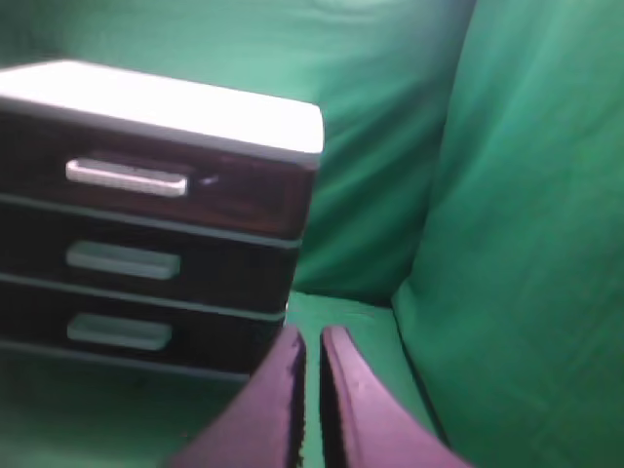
Query: Depth reading at the surface at 196,29? A rough figure will do. Reply in plain English.
Result: The range from the camera to the surface at 196,29 is 64 centimetres.
Query: Determine whether the surface at 463,319 is positioned farther from the camera than the surface at 86,295.
Result: yes
Query: distance camera the surface at 499,91
A rough figure will do. Reply in plain English.
Result: The surface at 499,91 has a depth from the camera of 57 centimetres.
